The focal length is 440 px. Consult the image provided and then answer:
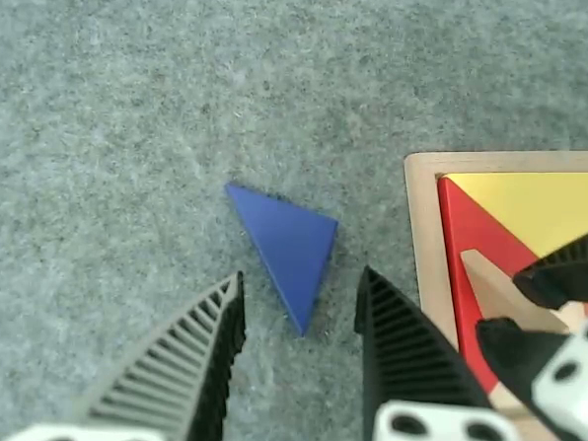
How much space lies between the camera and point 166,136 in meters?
0.189

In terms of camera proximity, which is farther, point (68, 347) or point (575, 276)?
point (68, 347)

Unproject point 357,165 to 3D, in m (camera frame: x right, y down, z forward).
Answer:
(0.028, -0.025, 0.199)

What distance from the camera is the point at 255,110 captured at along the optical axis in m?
0.198

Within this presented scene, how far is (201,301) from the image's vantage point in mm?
113

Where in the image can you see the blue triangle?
(288, 248)

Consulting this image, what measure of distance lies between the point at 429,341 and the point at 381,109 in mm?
139

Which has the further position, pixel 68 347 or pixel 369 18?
pixel 369 18

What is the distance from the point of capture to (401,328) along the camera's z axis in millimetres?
98

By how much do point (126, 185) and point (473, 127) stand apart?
0.520ft

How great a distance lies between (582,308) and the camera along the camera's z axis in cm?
19.3

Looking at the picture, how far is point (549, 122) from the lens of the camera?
0.718ft

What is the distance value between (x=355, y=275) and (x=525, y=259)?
0.237ft

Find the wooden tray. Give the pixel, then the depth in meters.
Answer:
(422, 228), 0.189 meters

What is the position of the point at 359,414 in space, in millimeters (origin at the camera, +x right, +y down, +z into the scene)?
(26, 76, 173)

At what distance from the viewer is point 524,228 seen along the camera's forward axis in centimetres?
19.3

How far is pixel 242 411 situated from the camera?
0.167 meters

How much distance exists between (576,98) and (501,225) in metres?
0.088

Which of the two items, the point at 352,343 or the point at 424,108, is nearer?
the point at 352,343
